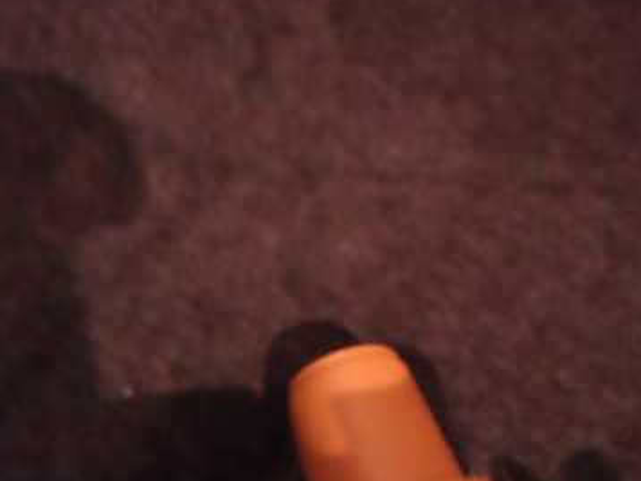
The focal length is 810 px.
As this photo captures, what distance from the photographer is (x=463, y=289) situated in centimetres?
15.4

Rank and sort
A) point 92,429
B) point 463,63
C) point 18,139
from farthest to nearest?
point 463,63, point 18,139, point 92,429

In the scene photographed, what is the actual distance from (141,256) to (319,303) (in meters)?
0.033

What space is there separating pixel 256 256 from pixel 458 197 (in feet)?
0.141

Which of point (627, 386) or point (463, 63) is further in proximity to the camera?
point (463, 63)

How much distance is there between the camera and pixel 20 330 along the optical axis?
137 mm

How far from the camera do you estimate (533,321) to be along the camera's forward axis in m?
0.153

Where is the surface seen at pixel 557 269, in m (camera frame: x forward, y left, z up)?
(0.159, -0.047, -0.006)

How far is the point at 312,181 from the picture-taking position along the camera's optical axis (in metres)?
0.159

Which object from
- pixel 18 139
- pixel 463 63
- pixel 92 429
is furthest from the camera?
pixel 463 63

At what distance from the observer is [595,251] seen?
162mm

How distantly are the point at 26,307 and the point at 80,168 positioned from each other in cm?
2.8

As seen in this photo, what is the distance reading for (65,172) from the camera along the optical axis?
0.499 feet

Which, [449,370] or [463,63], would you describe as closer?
[449,370]

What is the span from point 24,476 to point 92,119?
0.067 metres

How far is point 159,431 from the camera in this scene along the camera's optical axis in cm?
13.3

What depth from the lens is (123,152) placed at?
156 millimetres

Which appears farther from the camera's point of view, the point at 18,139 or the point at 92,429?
the point at 18,139

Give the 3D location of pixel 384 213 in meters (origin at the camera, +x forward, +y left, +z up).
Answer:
(0.158, -0.012, 0.005)

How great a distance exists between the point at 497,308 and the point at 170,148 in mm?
69

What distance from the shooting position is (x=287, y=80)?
169 millimetres

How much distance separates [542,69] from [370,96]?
0.133 ft

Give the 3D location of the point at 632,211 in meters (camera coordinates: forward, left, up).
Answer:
(0.167, -0.065, 0.006)
